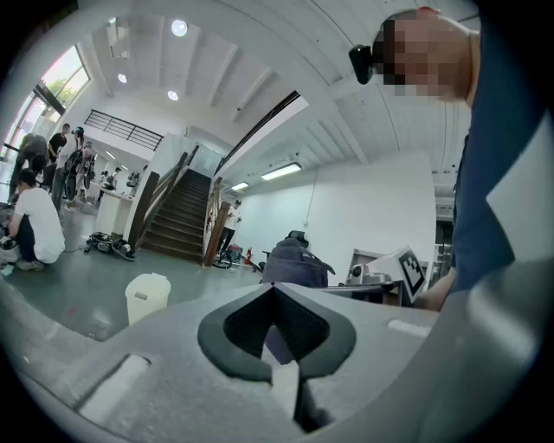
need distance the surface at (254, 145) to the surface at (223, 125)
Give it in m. 5.29 m
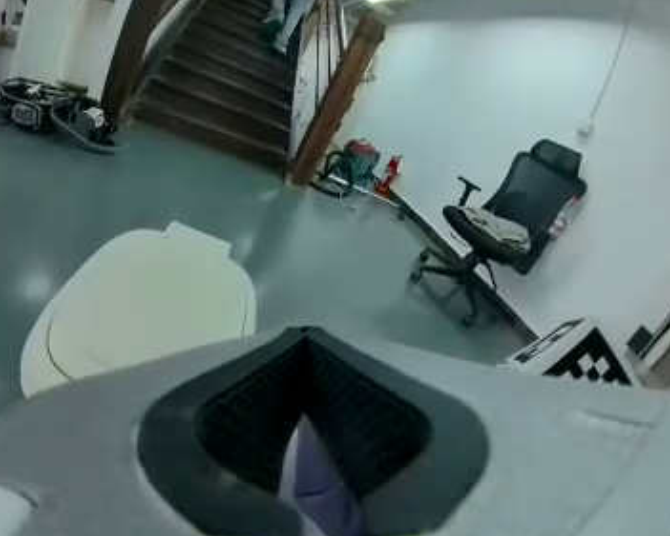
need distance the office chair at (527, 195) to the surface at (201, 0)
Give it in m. 3.43 m
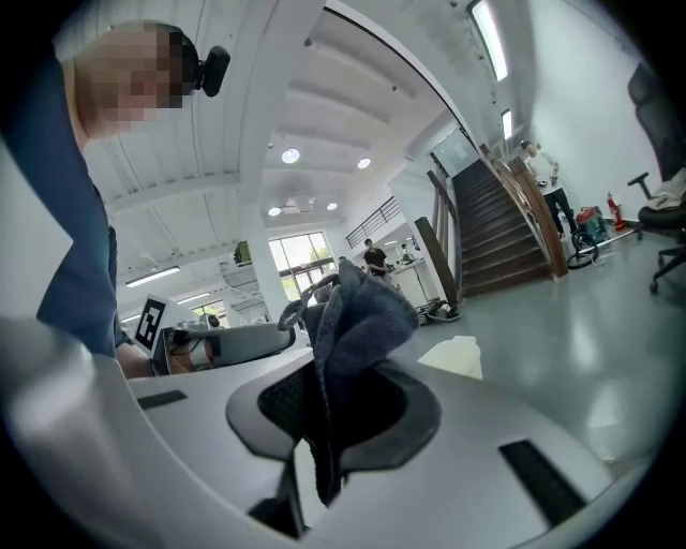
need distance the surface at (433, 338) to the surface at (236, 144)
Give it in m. 2.85 m
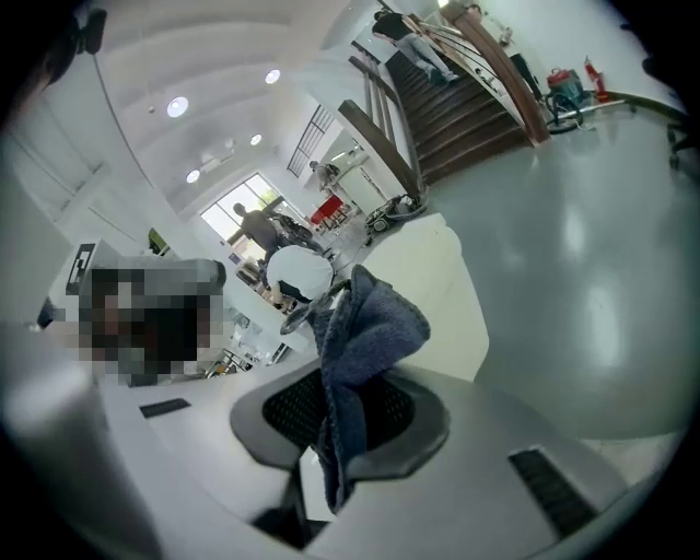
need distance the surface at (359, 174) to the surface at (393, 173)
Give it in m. 0.40 m
